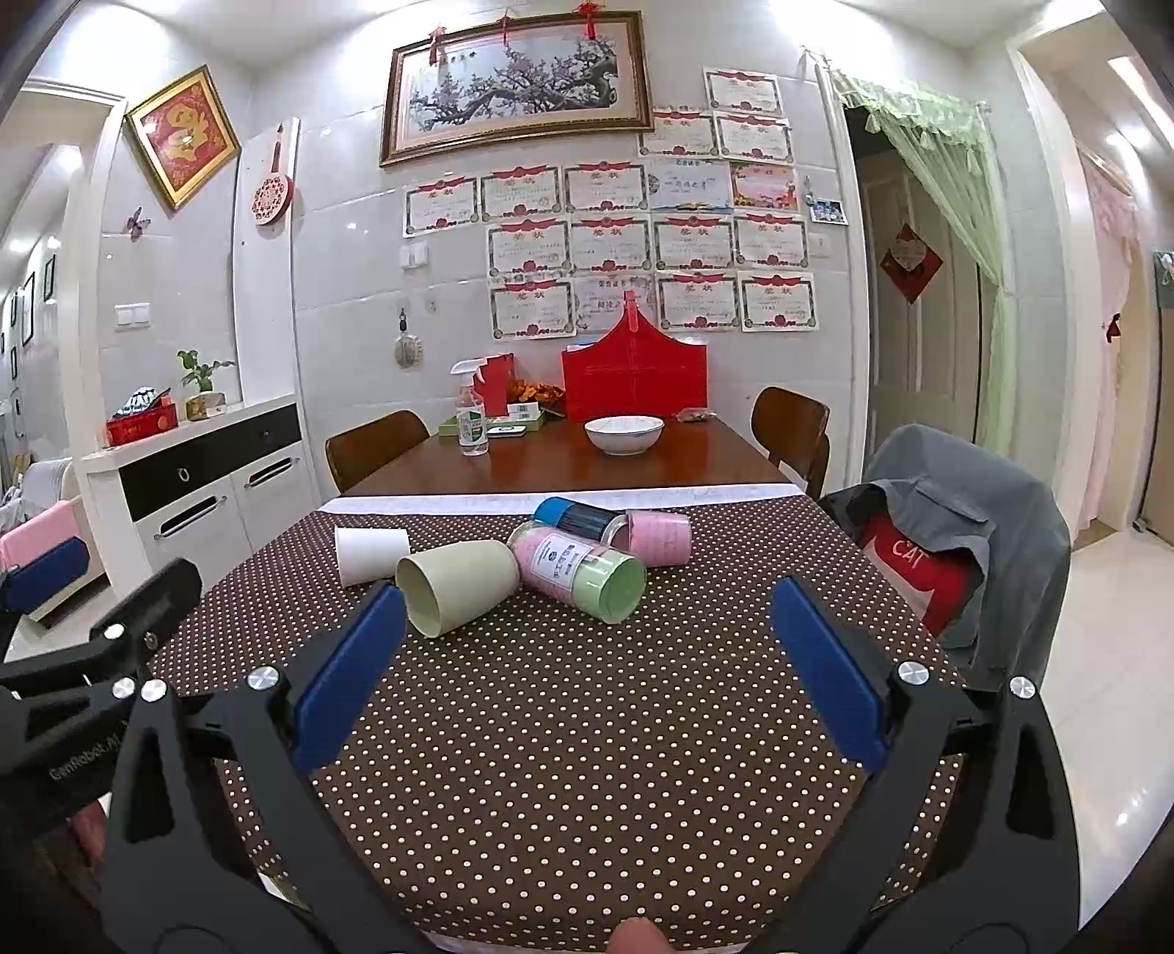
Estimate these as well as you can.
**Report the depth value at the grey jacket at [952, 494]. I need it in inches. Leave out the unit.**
21.7

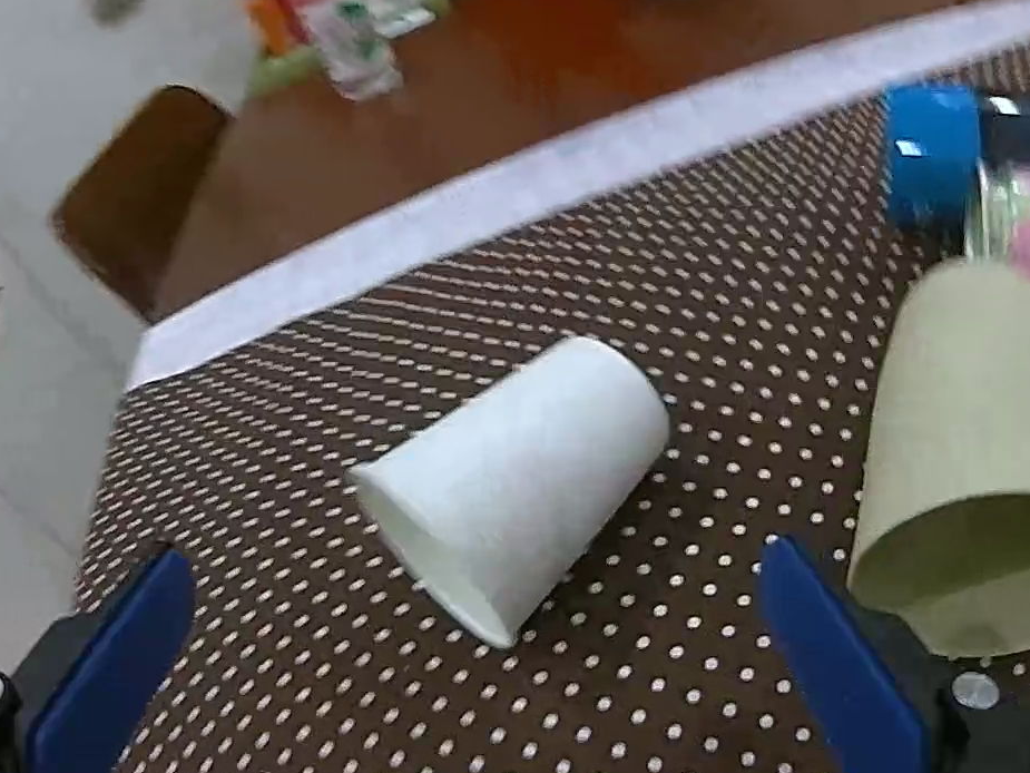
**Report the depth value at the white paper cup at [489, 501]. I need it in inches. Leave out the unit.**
7.2

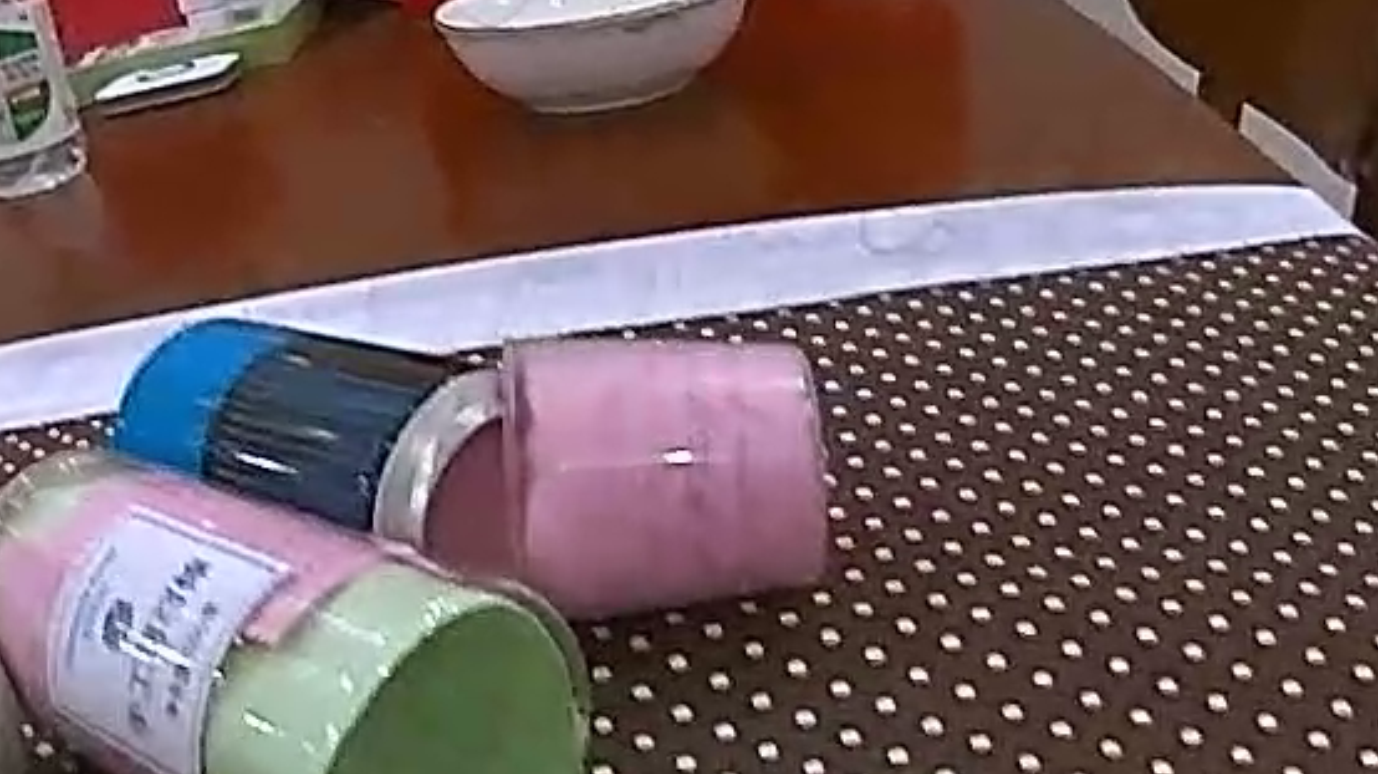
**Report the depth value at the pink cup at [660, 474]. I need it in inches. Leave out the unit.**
12.8

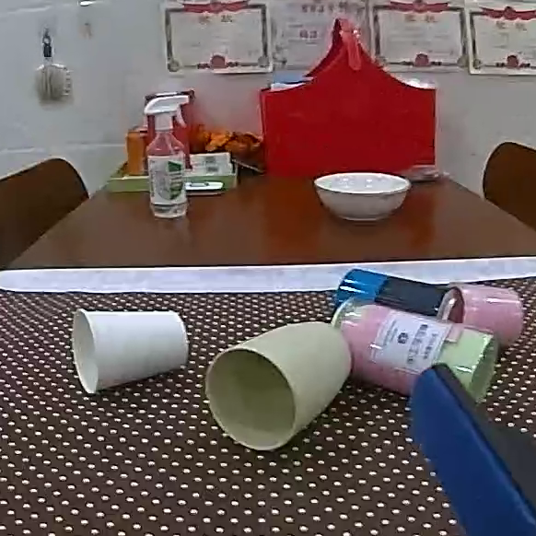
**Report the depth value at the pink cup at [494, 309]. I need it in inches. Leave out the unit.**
18.0

